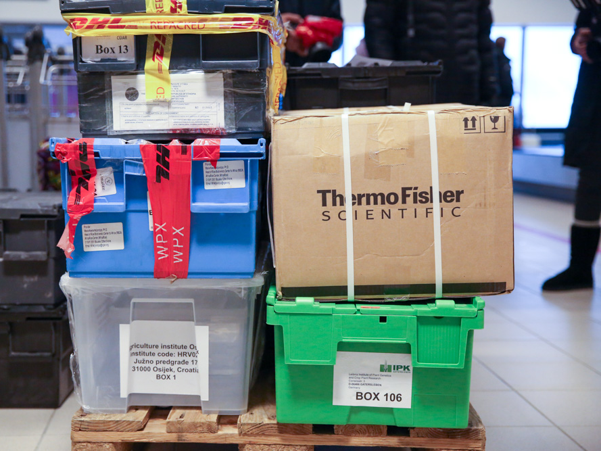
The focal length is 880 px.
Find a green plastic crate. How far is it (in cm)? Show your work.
Location: (374, 339)
Endpoints: (276, 358), (471, 364)
Size in pixels = √((471 - 276)² + (364 - 358)²) = 195 px
Physical size ≈ 36.4 cm
Distance = focal length · physical size / size in pixels = 880 · 36.4 / 195 = 164.3 cm
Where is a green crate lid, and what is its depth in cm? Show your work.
Location: (379, 307)
Endpoints: (268, 303), (483, 307)
Size in pixels = √((483 - 268)² + (307 - 303)²) = 215 px
Physical size ≈ 39.7 cm
Distance = focal length · physical size / size in pixels = 880 · 39.7 / 215 = 162.5 cm
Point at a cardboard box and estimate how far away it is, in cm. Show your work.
Location: (393, 202)
Endpoints: (273, 206), (510, 198)
Size in pixels = √((510 - 273)² + (206 - 198)²) = 237 px
Physical size ≈ 43.7 cm
Distance = focal length · physical size / size in pixels = 880 · 43.7 / 237 = 162.3 cm
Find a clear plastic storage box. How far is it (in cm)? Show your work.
Location: (168, 332)
Endpoints: (73, 344), (261, 340)
Size in pixels = √((261 - 73)² + (344 - 340)²) = 188 px
Physical size ≈ 37.3 cm
Distance = focal length · physical size / size in pixels = 880 · 37.3 / 188 = 174.6 cm
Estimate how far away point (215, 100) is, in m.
1.71
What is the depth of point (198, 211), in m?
1.64
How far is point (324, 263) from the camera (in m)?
1.62
